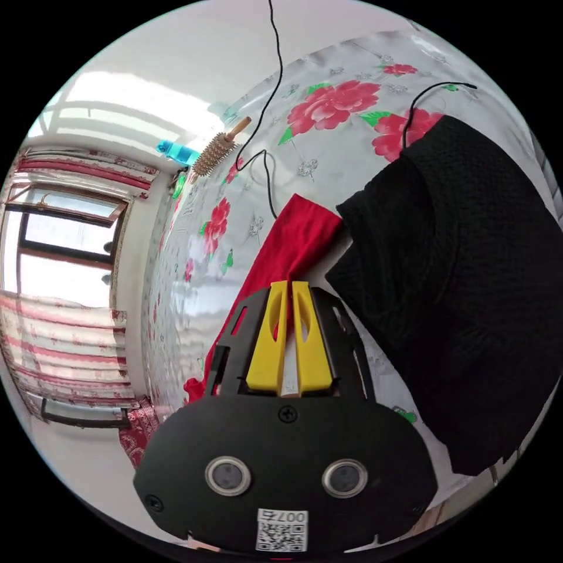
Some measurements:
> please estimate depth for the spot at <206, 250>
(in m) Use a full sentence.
Looking through the camera, the spot at <206, 250> is about 0.54 m away.
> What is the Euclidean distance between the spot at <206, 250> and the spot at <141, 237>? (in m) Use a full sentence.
The straight-line distance between the spot at <206, 250> and the spot at <141, 237> is 1.73 m.
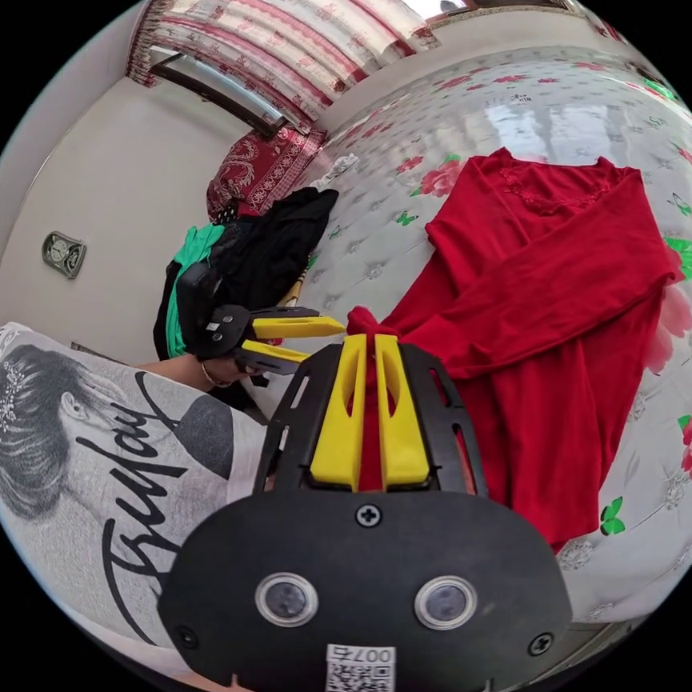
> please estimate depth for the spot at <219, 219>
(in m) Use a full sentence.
Looking through the camera, the spot at <219, 219> is about 1.95 m away.
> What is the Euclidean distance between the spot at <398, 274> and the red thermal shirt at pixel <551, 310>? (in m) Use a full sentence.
The straight-line distance between the spot at <398, 274> and the red thermal shirt at pixel <551, 310> is 0.30 m.
